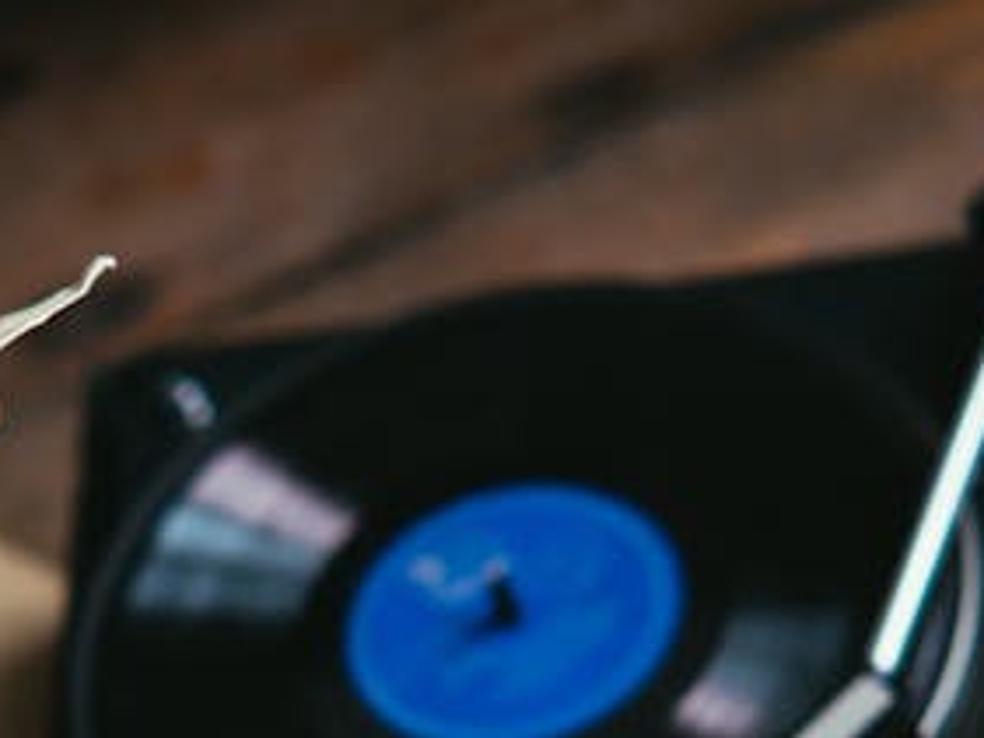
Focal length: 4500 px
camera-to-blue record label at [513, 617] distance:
118.1 centimeters
